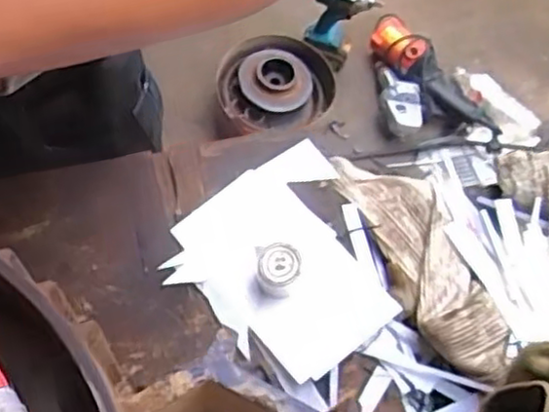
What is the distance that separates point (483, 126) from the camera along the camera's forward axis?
1549 mm

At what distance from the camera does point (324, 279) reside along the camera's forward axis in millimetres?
509

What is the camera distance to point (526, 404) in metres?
0.408

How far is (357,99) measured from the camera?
5.294 ft

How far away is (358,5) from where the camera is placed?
1456 mm

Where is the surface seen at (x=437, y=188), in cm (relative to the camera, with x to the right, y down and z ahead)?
(13.0, -1.5, 55.8)

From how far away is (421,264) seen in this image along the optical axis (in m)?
0.510

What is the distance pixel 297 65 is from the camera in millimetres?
1486

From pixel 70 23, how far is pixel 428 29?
160.0 centimetres

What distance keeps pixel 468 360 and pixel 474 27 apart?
1480mm

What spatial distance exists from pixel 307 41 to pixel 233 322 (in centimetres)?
118.6

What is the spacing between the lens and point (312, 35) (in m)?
1.608

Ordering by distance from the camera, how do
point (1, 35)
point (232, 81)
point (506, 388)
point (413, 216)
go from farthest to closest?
point (232, 81) > point (413, 216) > point (506, 388) > point (1, 35)

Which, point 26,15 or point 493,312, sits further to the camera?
point 493,312

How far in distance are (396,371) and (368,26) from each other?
132.4cm

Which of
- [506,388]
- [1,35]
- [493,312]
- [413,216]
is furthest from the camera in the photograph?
[413,216]

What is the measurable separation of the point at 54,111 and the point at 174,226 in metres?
0.137

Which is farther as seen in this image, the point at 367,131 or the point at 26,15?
the point at 367,131

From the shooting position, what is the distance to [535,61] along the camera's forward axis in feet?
5.673

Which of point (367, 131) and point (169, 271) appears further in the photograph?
point (367, 131)

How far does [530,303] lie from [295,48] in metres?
1.128

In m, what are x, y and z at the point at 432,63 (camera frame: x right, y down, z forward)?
(0.376, -0.340, 1.621)

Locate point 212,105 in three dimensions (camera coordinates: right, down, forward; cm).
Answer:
(-15.1, -24.5, 163.3)
